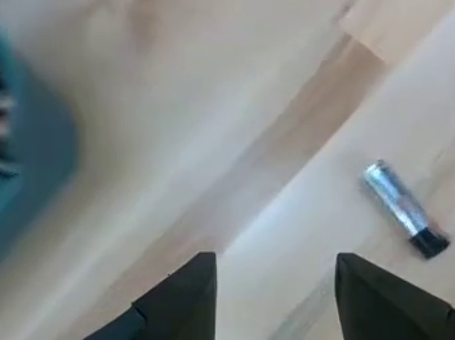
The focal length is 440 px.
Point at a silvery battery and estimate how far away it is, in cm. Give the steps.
Position in the image: (405, 206)
Endpoints: (369, 165), (438, 253)
Size in pixels = sqrt((438 - 369)^2 + (253 - 165)^2) = 112 px
Real size ≈ 5.1 cm
Depth = focal length * real size / size in pixels = 440 * 5.1 / 112 = 20.0 cm
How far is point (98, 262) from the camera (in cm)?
22.1
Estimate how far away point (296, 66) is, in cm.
21.9
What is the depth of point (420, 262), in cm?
20.2
